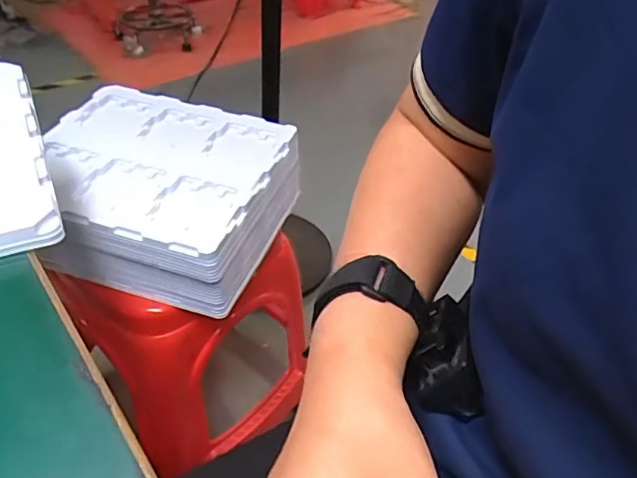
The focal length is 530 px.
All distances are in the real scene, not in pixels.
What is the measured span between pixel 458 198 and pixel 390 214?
0.162 ft

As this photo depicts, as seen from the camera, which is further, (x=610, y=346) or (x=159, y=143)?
(x=159, y=143)

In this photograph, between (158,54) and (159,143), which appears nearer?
(159,143)

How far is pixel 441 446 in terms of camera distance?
258 mm

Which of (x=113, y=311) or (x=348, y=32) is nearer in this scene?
(x=113, y=311)

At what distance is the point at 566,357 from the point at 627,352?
0.93 inches

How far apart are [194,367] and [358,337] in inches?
21.83

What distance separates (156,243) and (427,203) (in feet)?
1.225

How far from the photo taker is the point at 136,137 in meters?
0.740

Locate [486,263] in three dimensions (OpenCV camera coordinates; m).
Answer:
(0.070, 0.010, 0.220)

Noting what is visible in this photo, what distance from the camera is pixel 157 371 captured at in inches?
28.38

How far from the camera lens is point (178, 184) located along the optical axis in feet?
2.200

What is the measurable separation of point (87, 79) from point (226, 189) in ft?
5.645

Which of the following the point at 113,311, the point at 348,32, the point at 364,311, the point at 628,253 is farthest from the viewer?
the point at 348,32

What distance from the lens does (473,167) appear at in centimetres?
33.7

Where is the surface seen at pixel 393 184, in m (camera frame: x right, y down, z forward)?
(0.046, -0.033, 0.324)

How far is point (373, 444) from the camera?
0.692 ft

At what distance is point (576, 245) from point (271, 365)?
1.051 meters

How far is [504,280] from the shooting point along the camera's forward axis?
0.202 m

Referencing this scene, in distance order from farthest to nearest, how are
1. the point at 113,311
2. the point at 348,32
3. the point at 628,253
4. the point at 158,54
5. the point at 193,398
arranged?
the point at 348,32, the point at 158,54, the point at 193,398, the point at 113,311, the point at 628,253

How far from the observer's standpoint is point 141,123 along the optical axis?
769mm

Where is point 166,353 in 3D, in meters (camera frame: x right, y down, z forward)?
(-0.204, 0.154, 0.706)

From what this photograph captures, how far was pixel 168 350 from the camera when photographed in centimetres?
70.5
